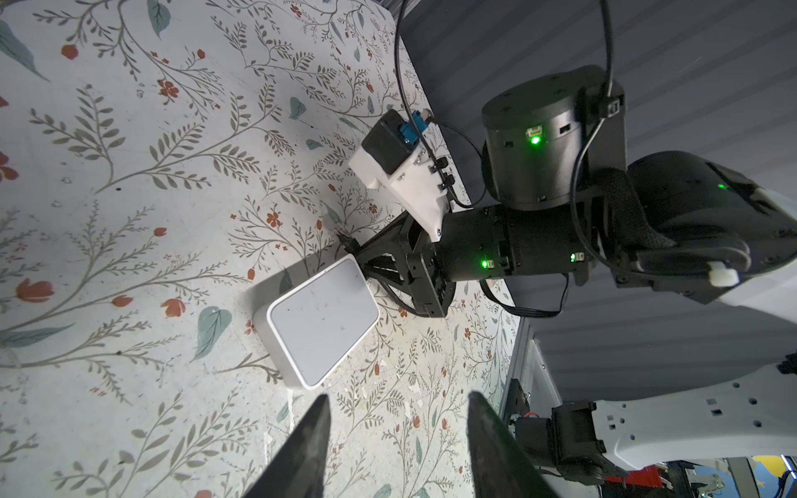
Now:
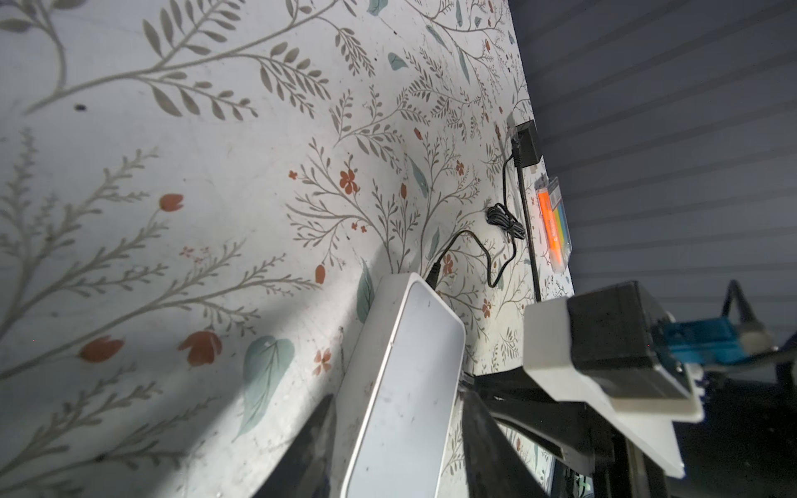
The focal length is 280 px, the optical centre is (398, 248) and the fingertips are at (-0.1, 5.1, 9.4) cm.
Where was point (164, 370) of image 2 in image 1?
[152, 316]
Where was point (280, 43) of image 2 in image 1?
[226, 145]
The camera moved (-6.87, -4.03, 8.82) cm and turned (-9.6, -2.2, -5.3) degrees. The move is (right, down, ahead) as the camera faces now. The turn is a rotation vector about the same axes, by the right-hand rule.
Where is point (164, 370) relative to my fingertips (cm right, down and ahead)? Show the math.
Match in image 1: (152, 316)
Lens distortion: small
Corrected for the turn = (152, 316) rotated by (9.6, 2.2, 5.3) degrees = (172, 245)
Parallax in y = 245 - 370 = -125 px
Pixels from centre = 245 - 248 = -3 px
Depth = (focal length * move down - pixels from centre * move ahead) / parallax = (280 * (-4.03) - (-3) * 8.82) / (-125) = (-1128.4 - (-26.46)) / (-125) = -1101.94 / (-125) = 8.8 cm
Right of the camera: about -7.4 cm
Down from the camera: about 3.6 cm
From the fingertips = (right, down, depth) - fingertips = (-7.4, 3.6, 8.8) - (-0.1, 5.1, 9.4) = (-7.3, -1.5, -0.6) cm
Between the fingers? no
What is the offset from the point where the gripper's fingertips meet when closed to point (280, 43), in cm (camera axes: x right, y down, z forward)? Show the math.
Match in image 1: (226, 145)
Lens distortion: small
Corrected for the turn = (226, 145) rotated by (9.6, 2.2, 5.3) degrees = (240, 74)
Parallax in x = 240 - 280 = -40 px
Pixels from centre = 240 - 398 = -158 px
Depth = (focal length * move right - pixels from centre * move ahead) / parallax = (280 * (-6.87) - (-158) * 8.82) / (-40) = (-1923.6 - (-1393.56)) / (-40) = -530.04 / (-40) = 13.3 cm
Right of the camera: about -5.6 cm
Down from the camera: about -9.2 cm
From the fingertips = (right, down, depth) - fingertips = (-5.6, -9.2, 13.3) - (-0.1, 5.1, 9.4) = (-5.5, -14.3, 3.9) cm
Between the fingers? no
